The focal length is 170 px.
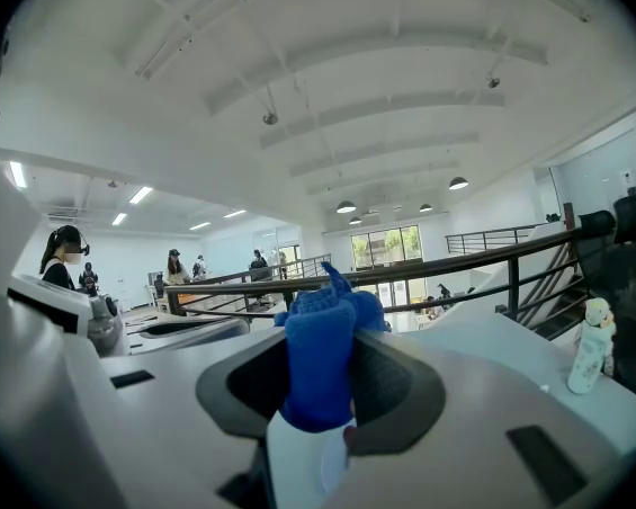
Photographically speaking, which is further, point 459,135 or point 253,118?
point 459,135

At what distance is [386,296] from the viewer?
705.0 cm

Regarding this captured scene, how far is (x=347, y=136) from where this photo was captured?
340.7cm

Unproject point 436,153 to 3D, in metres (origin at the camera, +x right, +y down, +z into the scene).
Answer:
(3.516, -2.916, 3.824)

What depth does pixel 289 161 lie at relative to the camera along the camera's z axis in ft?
13.778

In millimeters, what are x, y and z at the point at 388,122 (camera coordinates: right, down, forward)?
(1581, -2901, 2898)

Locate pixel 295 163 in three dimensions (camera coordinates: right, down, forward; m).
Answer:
(-0.653, -2.581, 4.369)

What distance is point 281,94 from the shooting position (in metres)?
2.000

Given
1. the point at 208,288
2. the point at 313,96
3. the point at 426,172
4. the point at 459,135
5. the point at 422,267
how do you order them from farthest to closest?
the point at 426,172 → the point at 459,135 → the point at 313,96 → the point at 208,288 → the point at 422,267

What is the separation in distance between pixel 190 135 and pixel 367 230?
6.487 metres

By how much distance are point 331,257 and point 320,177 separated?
11.890 ft

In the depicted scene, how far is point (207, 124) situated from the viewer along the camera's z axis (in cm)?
202.3

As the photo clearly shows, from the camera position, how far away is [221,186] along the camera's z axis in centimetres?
252.4

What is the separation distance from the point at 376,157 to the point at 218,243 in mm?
6172

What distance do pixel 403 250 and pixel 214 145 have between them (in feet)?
23.518

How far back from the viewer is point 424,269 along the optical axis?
83.3 cm

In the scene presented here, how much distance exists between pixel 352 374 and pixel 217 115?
3545mm

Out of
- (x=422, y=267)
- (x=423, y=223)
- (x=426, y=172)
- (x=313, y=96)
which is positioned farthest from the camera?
(x=423, y=223)

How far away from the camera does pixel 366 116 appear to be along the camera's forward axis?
260.1cm

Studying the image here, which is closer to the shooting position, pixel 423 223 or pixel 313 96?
pixel 313 96

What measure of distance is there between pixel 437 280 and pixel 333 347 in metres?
7.718

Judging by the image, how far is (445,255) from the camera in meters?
6.025

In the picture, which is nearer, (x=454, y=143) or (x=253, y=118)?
(x=253, y=118)
